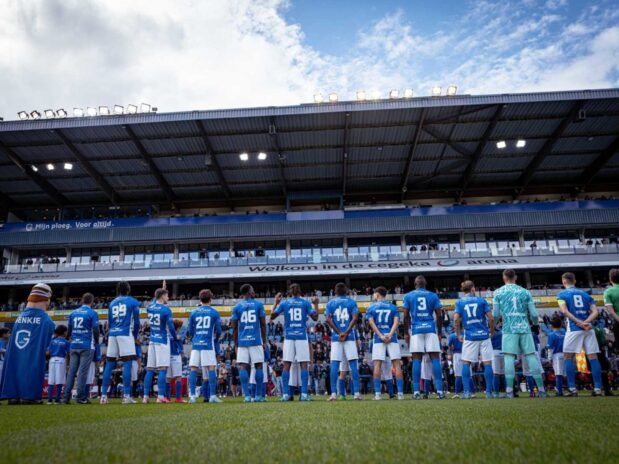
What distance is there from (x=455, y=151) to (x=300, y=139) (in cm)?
1166

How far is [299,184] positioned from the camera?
125 feet

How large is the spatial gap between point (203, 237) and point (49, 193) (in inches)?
520

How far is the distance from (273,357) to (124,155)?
19122 mm

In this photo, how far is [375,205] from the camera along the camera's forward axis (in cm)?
3914

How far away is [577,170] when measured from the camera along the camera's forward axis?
120 ft

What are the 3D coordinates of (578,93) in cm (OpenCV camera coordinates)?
(1706, -878, 2866)

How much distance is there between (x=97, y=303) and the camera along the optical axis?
34768mm

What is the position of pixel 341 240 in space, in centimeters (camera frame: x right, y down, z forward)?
(273, 72, 3868)

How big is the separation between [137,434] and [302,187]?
35.7 meters

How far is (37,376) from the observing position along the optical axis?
767cm

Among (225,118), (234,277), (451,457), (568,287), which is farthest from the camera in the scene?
(234,277)

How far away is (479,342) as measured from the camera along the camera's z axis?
28.3 ft

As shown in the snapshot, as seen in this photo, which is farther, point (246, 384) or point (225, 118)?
point (225, 118)

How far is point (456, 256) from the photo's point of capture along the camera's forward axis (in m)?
34.9

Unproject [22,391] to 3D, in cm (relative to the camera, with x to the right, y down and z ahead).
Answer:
(-471, 262, 755)

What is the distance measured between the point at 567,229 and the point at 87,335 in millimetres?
38390

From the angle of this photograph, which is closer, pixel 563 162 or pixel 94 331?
pixel 94 331

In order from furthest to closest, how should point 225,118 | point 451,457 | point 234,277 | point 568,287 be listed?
point 234,277
point 225,118
point 568,287
point 451,457

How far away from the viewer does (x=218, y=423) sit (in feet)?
12.8

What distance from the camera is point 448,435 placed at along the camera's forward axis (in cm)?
273

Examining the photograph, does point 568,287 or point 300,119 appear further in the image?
point 300,119

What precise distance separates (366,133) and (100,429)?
30310 mm
